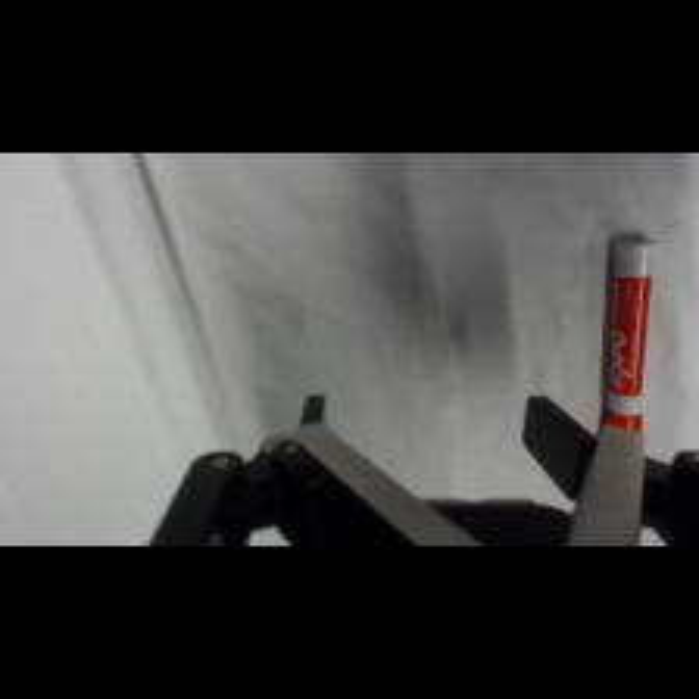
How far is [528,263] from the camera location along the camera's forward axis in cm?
20.5

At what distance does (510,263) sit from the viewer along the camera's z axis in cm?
20.6

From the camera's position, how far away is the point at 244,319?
0.716 feet

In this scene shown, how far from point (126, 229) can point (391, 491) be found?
0.204 m

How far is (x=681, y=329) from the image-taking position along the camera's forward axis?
0.691 ft

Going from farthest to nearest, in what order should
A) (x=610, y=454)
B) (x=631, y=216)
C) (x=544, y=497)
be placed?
1. (x=544, y=497)
2. (x=631, y=216)
3. (x=610, y=454)

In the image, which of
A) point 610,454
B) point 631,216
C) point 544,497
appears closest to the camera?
point 610,454

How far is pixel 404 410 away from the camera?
23.1 cm

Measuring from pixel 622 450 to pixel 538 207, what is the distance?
144 millimetres

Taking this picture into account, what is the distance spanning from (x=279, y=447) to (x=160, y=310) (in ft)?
0.496

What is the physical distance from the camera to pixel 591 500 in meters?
0.082

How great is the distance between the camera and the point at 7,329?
22.2 centimetres

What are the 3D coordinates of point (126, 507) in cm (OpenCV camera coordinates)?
(-15.2, 10.4, 25.5)

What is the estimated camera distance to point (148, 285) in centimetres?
21.4

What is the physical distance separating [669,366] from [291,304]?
21.9 centimetres

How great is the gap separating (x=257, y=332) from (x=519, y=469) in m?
0.184

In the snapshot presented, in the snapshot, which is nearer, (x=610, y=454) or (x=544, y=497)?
(x=610, y=454)

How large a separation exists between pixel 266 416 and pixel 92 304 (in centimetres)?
11.9

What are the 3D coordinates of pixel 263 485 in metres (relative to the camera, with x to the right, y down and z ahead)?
(-0.024, 0.036, 0.103)

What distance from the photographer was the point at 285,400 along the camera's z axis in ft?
0.760

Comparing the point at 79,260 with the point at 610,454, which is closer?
the point at 610,454

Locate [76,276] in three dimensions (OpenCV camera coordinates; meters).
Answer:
(-0.155, -0.044, 0.213)
